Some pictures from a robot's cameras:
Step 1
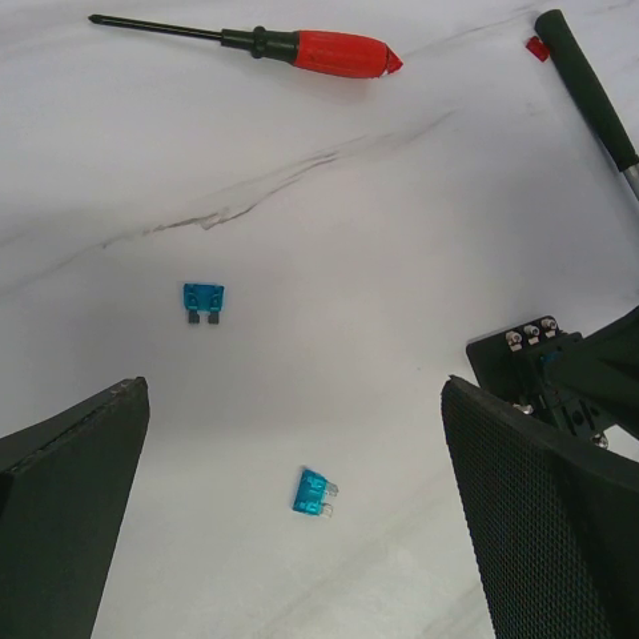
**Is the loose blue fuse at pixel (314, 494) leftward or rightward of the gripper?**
That's right.

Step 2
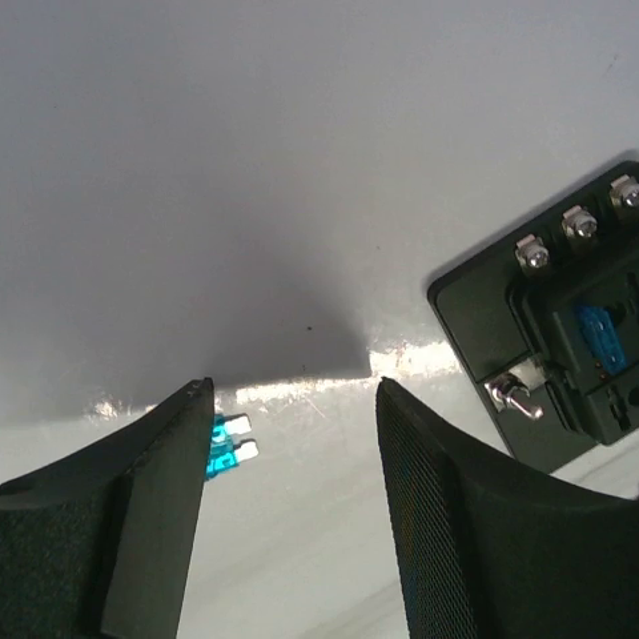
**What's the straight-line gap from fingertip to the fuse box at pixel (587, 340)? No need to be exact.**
Looks like 3 in.

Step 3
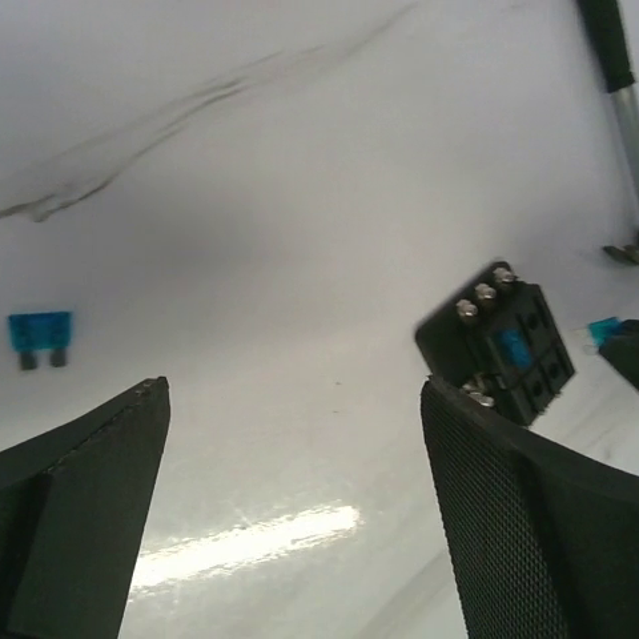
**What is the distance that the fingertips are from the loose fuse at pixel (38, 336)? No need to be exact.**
Looks like 3 in.

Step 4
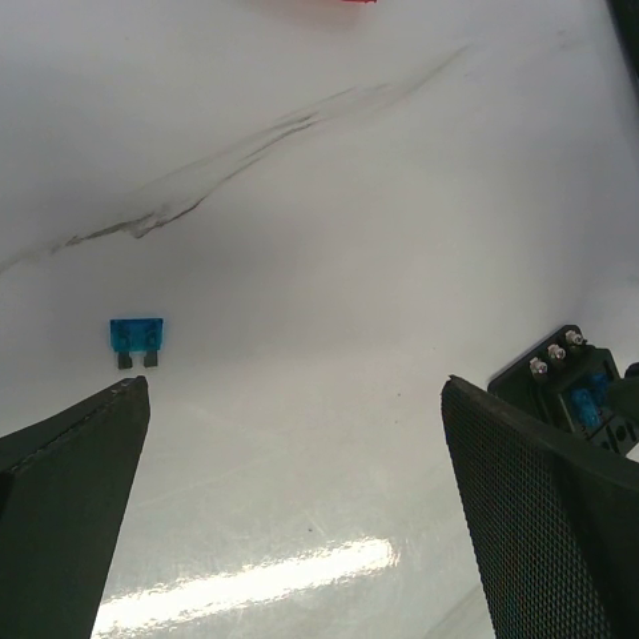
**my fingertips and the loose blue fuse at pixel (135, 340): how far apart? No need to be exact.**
That's about 3 in.

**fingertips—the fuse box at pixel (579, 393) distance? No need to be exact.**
Around 7 in to the fuse box at pixel (579, 393).

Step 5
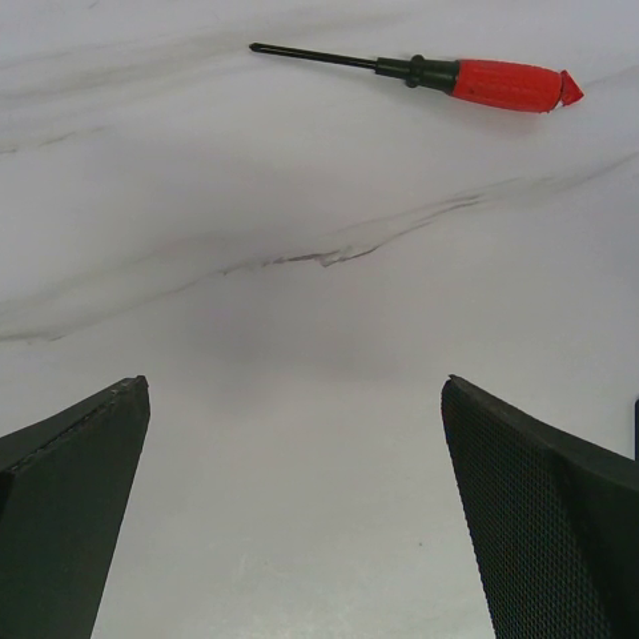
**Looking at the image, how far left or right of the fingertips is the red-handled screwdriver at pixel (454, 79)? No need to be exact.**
Looks like 4 in to the right.

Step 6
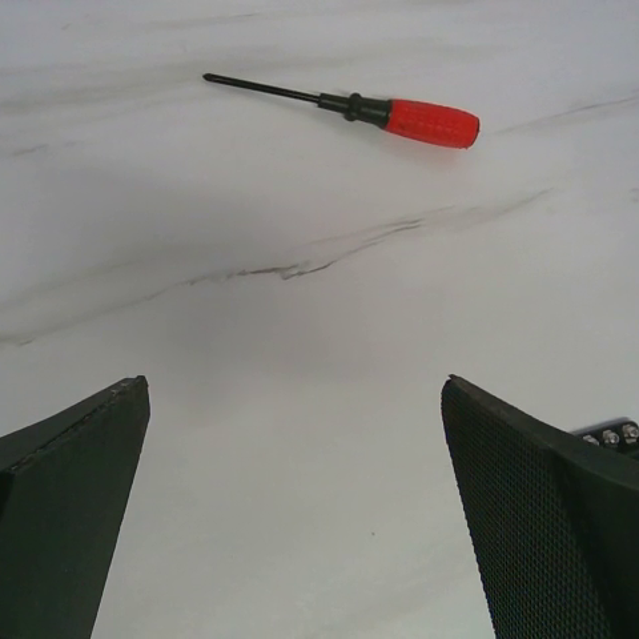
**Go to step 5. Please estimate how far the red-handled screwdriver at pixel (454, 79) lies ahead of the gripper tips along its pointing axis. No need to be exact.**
It's 7 in.

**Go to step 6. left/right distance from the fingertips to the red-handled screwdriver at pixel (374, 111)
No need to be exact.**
I'd say 2 in to the right.

